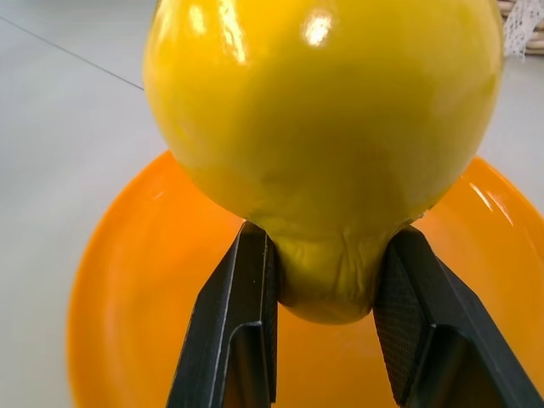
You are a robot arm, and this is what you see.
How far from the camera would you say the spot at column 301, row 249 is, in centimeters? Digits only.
6.8

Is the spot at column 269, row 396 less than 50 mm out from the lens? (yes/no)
no

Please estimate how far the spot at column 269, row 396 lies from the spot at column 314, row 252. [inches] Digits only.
1.2

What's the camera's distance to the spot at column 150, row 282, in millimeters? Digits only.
154

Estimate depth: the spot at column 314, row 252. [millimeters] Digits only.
67

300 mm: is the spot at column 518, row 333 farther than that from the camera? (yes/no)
no

